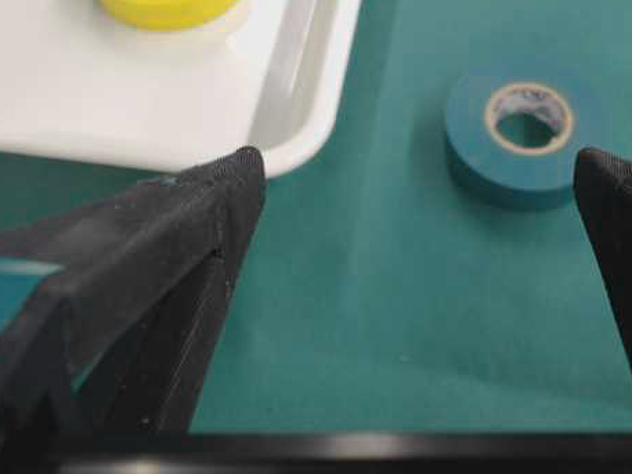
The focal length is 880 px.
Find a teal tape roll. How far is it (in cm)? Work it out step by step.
Pixel: (512, 176)
Edges: (445, 133), (602, 133)
Apparent size = 602 - 445 = 157 px
Real size: about 6.6 cm
Depth = focal length * real size / apparent size = 880 * 6.6 / 157 = 37.0 cm
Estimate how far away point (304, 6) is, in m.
0.431
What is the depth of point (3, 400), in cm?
8.3
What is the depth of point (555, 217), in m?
0.369
